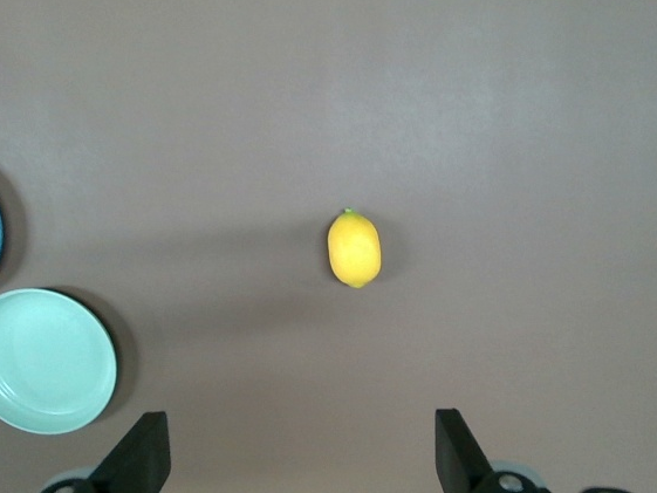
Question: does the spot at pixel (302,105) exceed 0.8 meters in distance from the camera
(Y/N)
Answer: N

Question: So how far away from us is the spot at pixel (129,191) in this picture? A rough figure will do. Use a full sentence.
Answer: Seen from the camera, the spot at pixel (129,191) lies at a depth of 0.56 meters.

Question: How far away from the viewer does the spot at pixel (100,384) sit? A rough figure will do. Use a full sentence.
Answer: The spot at pixel (100,384) has a depth from the camera of 0.59 meters.

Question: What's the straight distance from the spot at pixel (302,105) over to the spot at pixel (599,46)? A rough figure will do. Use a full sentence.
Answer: In the real scene, the spot at pixel (302,105) and the spot at pixel (599,46) are separated by 0.35 meters, point to point.

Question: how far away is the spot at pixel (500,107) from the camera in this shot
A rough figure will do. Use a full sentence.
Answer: The spot at pixel (500,107) is at a depth of 0.53 meters.

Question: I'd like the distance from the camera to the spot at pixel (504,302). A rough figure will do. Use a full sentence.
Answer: The spot at pixel (504,302) appears at a camera distance of 0.56 meters.

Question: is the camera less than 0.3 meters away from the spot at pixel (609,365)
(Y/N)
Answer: N

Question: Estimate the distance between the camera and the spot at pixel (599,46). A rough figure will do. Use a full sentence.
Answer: From where the picture was taken, the spot at pixel (599,46) is about 0.51 meters away.

